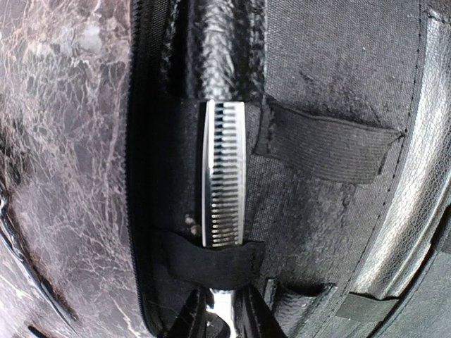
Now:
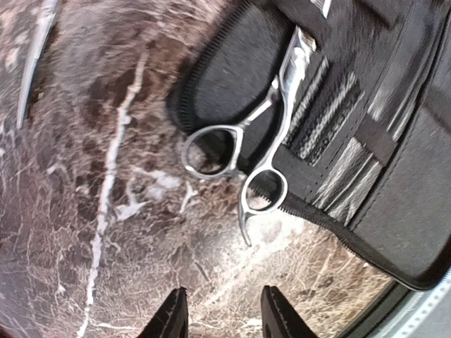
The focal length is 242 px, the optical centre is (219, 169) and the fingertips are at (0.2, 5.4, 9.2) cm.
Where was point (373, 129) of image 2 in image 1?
[358, 305]
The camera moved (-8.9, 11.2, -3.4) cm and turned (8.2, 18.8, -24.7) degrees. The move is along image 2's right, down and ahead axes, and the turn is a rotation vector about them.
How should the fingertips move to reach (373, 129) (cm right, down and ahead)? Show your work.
Match in image 1: (358, 305)
Lens distortion: too large to triangulate
Depth ~ 11.9 cm
Right of the camera ~ 8.9 cm
Down from the camera ~ -2.3 cm
Offset = (right, down, depth) - fingertips = (8.9, -2.3, 11.9) - (0.2, 5.4, 9.2) = (8.7, -7.7, 2.7) cm
Between the fingers? no
